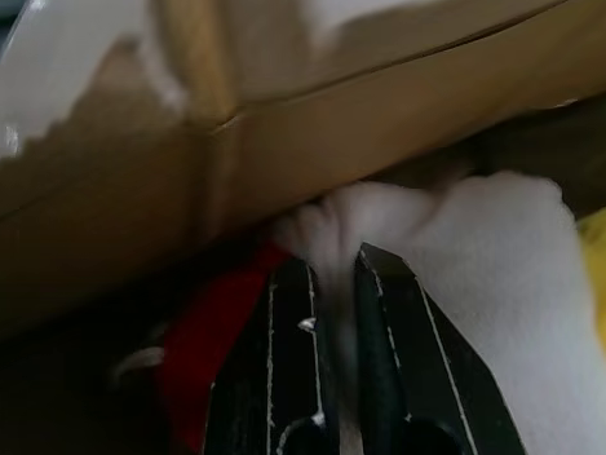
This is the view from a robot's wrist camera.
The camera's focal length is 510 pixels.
depth reading for the surface at (535, 241) = 109 millimeters
camera-to-surface at (476, 189) distance = 103 millimeters
measured depth of the surface at (482, 295) = 103 millimeters
